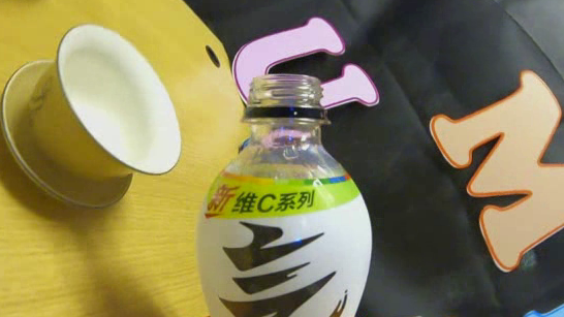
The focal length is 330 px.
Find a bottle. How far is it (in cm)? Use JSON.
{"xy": [282, 223], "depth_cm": 9.0}
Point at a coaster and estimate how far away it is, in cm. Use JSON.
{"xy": [62, 180], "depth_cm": 13.6}
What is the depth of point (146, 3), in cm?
52.0
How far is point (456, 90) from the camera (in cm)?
65.8
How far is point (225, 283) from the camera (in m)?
0.095
